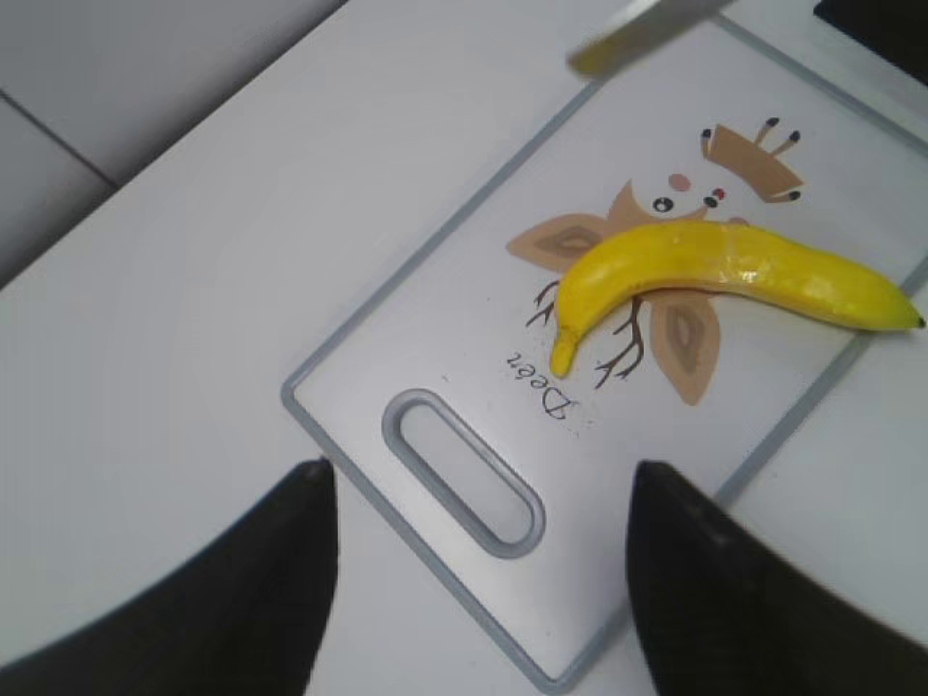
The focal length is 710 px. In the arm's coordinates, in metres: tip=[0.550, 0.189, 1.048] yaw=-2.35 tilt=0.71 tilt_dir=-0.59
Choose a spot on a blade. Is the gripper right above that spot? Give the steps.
Blade: at (643, 25)
Spot straight below the gripper: (550, 561)
Gap right in the picture ≈ 0.066 m
Gap up in the picture ≈ 0.326 m
Picture right, in the arm's axes = (cos(yaw), sin(yaw)) = (cos(-2.35), sin(-2.35)) = (-0.703, -0.711)
Picture up, in the arm's axes = (-sin(yaw), cos(yaw)) = (0.711, -0.703)
Move = gap right × picture right + gap up × picture up = 0.066 × (-0.703, -0.711) + 0.326 × (0.711, -0.703) = (0.185, -0.276) m
New position = tip + move = (0.550, 0.189) + (0.185, -0.276) = (0.735, -0.087) m
Distance to move = √(0.185² + (-0.276)²) = 0.332 m
Lined up (within 0.02 m)? 0.332 ≥ 0.02, so no
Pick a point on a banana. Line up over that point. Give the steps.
Banana: at (719, 257)
Spot straight below the gripper: (550, 561)
Gap right in the picture ≈ 0.092 m
Gap up in the picture ≈ 0.151 m
Picture right, in the arm's axes = (cos(yaw), sin(yaw)) = (cos(-2.35), sin(-2.35)) = (-0.703, -0.711)
Picture up, in the arm's axes = (-sin(yaw), cos(yaw)) = (0.711, -0.703)
Move = gap right × picture right + gap up × picture up = 0.092 × (-0.703, -0.711) + 0.151 × (0.711, -0.703) = (0.043, -0.172) m
New position = tip + move = (0.550, 0.189) + (0.043, -0.172) = (0.593, 0.017) m
Distance to move = √(0.043² + (-0.172)²) = 0.177 m
Lined up before moving (within 0.02 m)? 0.177 ≥ 0.02, so no
